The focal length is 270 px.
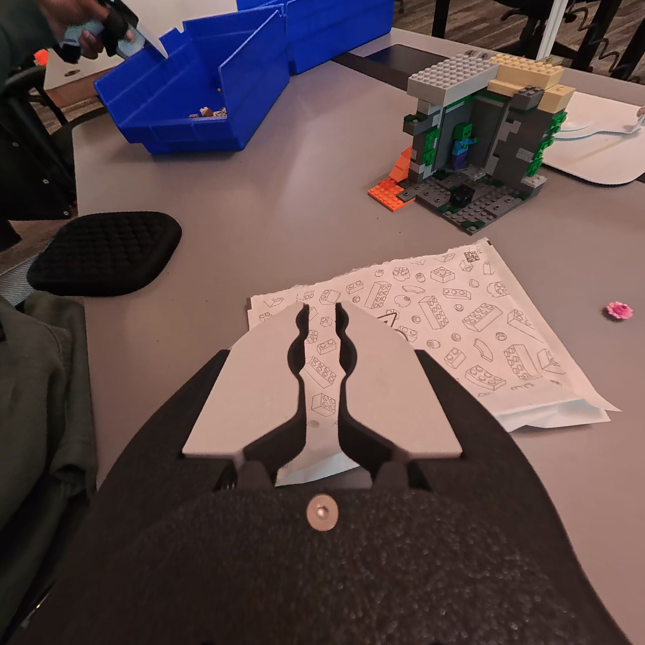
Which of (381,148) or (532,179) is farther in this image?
(381,148)

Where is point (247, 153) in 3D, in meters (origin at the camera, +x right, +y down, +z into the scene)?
(-0.119, -0.268, 0.428)

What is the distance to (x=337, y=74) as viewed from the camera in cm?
54.3

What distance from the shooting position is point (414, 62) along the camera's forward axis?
1.691ft

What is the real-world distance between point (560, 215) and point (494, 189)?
6.8 cm

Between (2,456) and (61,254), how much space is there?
0.260 m

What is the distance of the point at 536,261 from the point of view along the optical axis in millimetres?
244

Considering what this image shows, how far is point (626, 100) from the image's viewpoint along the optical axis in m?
0.351

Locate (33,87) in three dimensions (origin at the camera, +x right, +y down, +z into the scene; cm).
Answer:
(-86.3, -70.2, 80.7)

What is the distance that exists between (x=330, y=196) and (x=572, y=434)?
1.055 ft

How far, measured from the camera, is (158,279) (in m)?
0.307

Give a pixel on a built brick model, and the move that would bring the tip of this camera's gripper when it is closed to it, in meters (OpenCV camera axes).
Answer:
(481, 139), offset (0.172, -0.189, 0.148)

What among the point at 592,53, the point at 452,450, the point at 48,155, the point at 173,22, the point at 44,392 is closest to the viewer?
the point at 452,450

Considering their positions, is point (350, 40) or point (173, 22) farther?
point (173, 22)

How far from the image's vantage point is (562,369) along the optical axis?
0.610 ft

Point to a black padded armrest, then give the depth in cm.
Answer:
[104, 251], 31.8 cm

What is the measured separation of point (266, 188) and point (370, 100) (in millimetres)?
269

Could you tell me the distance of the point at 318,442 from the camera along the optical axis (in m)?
0.167

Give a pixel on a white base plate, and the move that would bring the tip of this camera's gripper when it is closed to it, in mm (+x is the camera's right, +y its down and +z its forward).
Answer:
[600, 146], offset (314, -190, 162)

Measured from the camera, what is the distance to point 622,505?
15.2cm

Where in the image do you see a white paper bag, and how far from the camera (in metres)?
(471, 331), 0.210 metres
